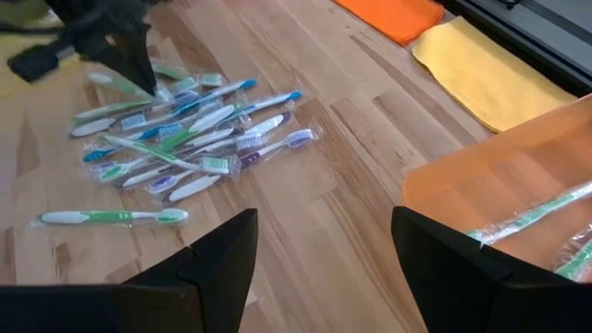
**How far should I advance the hand so its fingertips are level with the translucent orange plastic tray at (500, 200) in centimeters? Tell me briefly.**
16.6 centimetres from the fingertips.

**Give the lateral move that would center the gripper on the translucent orange plastic tray at (500, 200). Measure in centimeters. Tell me briefly.**
Just about 18.5 centimetres to the right.

